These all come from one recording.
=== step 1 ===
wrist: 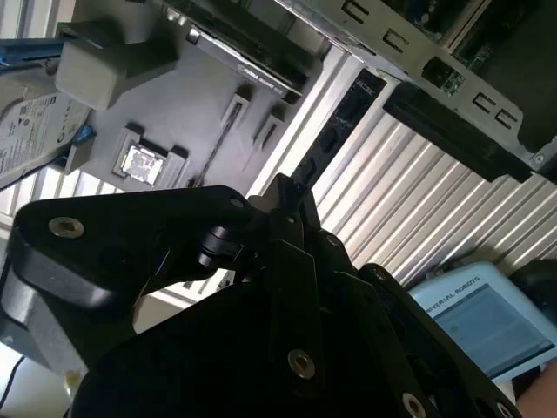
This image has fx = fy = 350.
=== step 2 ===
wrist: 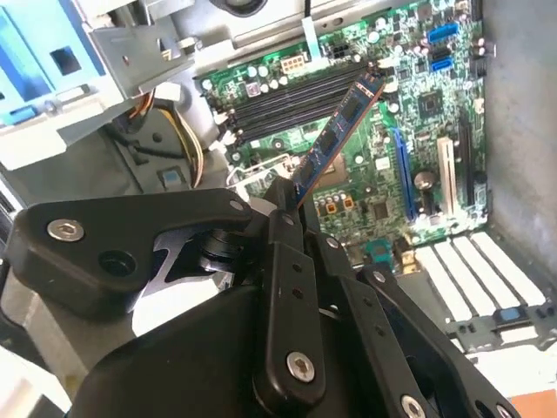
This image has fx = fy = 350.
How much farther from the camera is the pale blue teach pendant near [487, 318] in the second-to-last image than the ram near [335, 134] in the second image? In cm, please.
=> 28.8 cm.
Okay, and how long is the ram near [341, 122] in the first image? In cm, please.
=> Roughly 5.0 cm.
